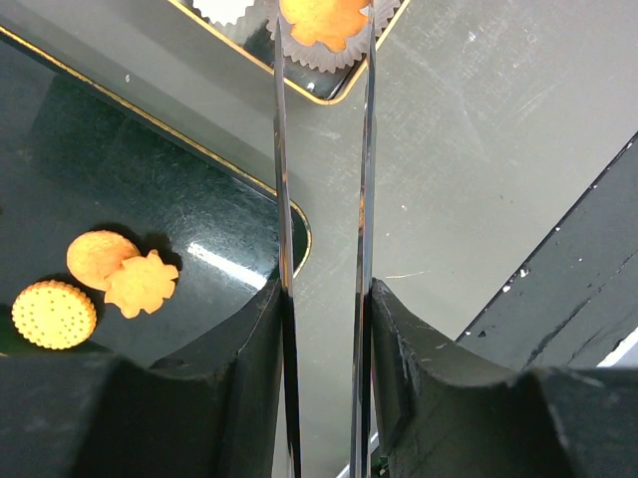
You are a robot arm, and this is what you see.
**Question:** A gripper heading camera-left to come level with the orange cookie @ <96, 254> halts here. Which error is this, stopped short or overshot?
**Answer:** stopped short

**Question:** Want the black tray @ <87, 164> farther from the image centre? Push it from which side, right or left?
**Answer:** right

